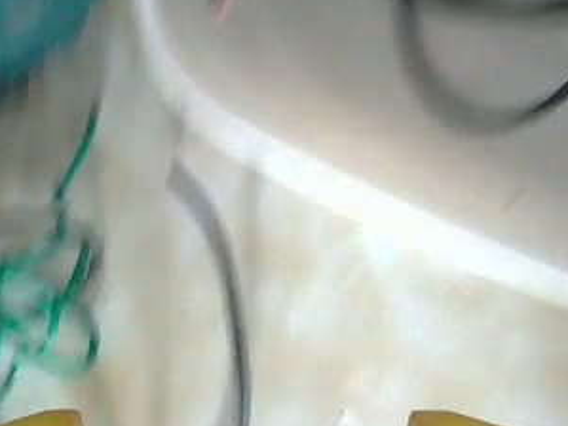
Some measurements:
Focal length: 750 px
The spot at <67, 172> lies at roughly 241 mm from the camera.
In the real scene, the spot at <449, 58> and the spot at <380, 274> are separated by 64 mm, point to point.
A string stretched from the spot at <67, 172> to the spot at <428, 33> would measure 122 mm.
The actual distance between the spot at <19, 240> and the spot at <548, 347> is close to 163 mm.
The spot at <548, 347> appears at a camera distance of 200 mm.
From the lens, the spot at <380, 274> is about 213 mm away.
